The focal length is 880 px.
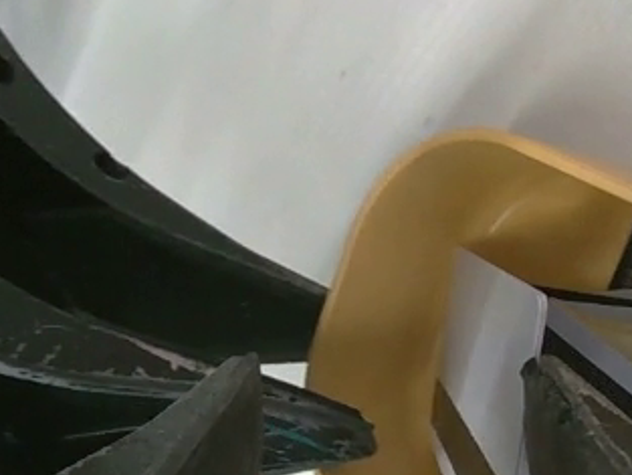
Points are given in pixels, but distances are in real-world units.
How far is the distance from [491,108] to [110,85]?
22.4 cm

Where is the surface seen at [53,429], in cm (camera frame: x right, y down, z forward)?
(-5.8, 4.3, 20.0)

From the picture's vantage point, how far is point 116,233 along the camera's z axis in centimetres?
21.0

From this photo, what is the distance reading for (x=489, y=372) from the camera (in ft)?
0.63

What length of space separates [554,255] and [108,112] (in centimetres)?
25.9

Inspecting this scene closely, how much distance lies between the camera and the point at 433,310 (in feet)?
0.71

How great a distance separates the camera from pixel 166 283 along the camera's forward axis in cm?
21.9

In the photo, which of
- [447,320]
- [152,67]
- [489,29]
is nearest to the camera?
[447,320]

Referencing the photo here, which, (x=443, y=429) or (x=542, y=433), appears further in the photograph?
(x=443, y=429)

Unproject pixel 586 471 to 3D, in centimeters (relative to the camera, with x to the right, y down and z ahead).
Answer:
(3.0, 2.6, 9.4)

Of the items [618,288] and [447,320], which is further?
[447,320]

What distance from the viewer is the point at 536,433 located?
5.05 inches

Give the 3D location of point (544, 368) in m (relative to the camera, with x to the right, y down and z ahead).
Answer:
(0.036, 0.020, 0.132)

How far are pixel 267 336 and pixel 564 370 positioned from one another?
0.360 feet

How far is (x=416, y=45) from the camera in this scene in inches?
10.19

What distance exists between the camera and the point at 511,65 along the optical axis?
0.23 m

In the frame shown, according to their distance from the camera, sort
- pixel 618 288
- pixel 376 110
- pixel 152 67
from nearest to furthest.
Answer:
pixel 618 288, pixel 376 110, pixel 152 67

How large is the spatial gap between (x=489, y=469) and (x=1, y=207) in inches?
4.98

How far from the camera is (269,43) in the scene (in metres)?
0.32

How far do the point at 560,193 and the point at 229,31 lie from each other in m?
0.17

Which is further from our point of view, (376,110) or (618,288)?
(376,110)

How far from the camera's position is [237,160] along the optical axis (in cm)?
32.6

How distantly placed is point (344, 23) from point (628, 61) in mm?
108
